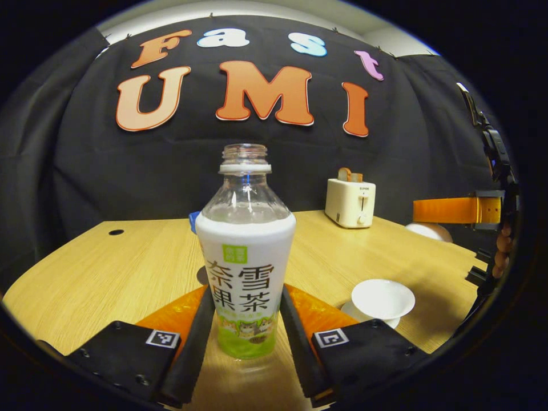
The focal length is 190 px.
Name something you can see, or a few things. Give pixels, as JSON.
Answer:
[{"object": "uncapped water bottle", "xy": [245, 251]}, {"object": "white teacup", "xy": [382, 300]}]

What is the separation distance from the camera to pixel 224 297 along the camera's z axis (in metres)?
0.097

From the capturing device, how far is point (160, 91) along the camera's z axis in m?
0.446

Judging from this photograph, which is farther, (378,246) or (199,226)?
(378,246)

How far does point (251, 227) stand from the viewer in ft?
0.277

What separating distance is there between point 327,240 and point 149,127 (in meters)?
0.695

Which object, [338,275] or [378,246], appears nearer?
[338,275]

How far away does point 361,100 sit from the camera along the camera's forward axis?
2.089ft

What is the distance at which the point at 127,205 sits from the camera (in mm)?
517

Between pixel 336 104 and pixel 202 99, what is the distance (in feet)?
1.745

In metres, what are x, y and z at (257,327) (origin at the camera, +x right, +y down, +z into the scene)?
(-0.007, 0.101, 0.104)

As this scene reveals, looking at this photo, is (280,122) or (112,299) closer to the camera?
(112,299)

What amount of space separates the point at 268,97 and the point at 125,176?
0.611 meters

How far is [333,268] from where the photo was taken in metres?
0.306

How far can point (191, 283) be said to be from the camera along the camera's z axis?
237 millimetres

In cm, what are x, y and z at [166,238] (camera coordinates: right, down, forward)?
(-27.8, 9.9, 40.9)

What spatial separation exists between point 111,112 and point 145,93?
0.169 metres

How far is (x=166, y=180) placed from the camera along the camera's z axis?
54.3cm
